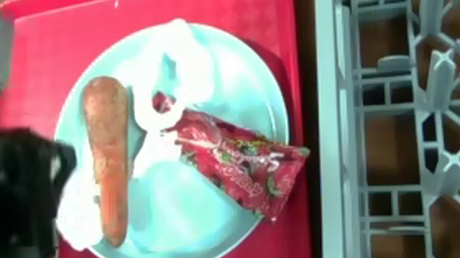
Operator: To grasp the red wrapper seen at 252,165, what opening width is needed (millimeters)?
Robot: Around 42 millimeters, I'd say.
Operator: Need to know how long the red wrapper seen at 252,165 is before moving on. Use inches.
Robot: around 3.0 inches
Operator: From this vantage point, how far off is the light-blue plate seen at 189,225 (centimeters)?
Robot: Roughly 37.7 centimeters.
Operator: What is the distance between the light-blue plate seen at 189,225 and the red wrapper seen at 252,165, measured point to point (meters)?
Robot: About 0.072 meters, straight-line.
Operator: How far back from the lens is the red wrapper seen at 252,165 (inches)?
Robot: It's about 13.4 inches away.
